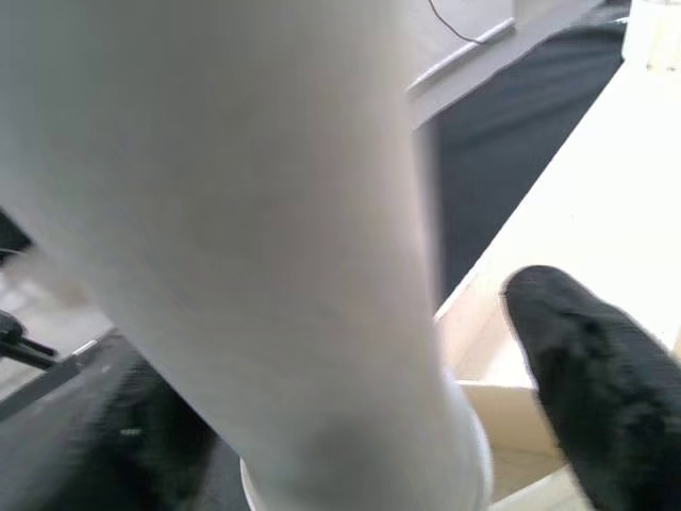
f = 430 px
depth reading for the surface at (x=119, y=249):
48 millimetres
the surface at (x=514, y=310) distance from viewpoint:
90 millimetres
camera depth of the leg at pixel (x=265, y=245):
49 millimetres
